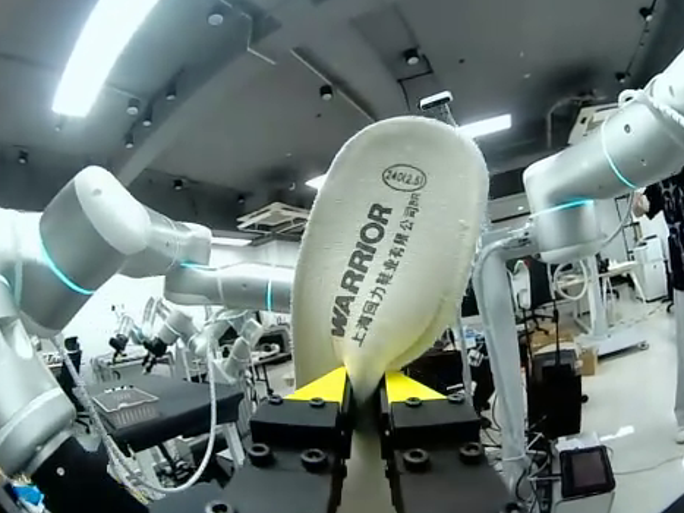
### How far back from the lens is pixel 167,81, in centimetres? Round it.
244 cm

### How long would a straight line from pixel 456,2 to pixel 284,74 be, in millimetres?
1867 mm

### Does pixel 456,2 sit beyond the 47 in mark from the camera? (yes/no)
Yes

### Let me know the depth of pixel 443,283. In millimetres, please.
104 mm

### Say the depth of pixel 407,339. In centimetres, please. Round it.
10 cm

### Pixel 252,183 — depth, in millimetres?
5174 mm

